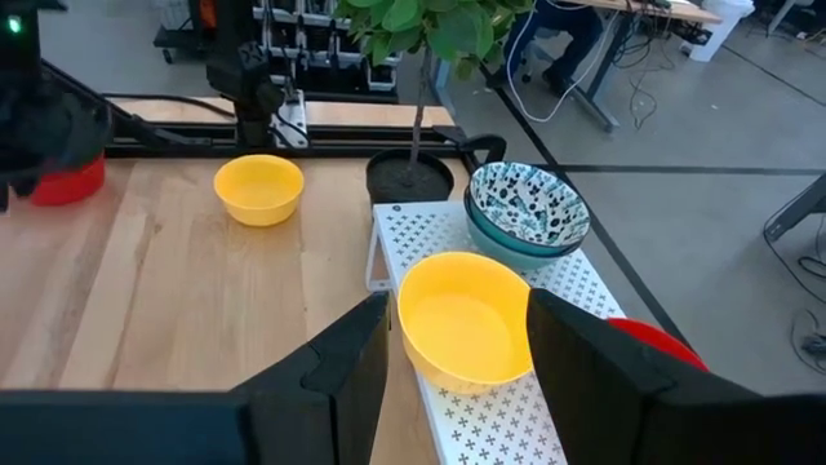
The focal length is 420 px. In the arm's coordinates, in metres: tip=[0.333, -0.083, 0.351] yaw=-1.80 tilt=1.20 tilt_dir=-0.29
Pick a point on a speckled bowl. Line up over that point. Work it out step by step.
Speckled bowl: pixel (528, 206)
Where the gripper would land: below the image
Offset right in the image ≈ 0.138 m
Offset up in the image ≈ 0.285 m
Image right, in the arm's axes = (cos(yaw), sin(yaw)) = (cos(-1.80), sin(-1.80)) = (-0.227, -0.974)
Image up, in the arm's axes = (-sin(yaw), cos(yaw)) = (0.974, -0.227)
Move = offset right · image right + offset up · image up = 0.138 · (-0.227, -0.974) + 0.285 · (0.974, -0.227) = (0.246, -0.199) m
Goal = tip + move = (0.333, -0.083) + (0.246, -0.199) = (0.579, -0.282) m
Distance to move = √(0.246² + (-0.199)²) = 0.316 m
Already lined up (within 0.02 m)? 0.316 ≥ 0.02, so no
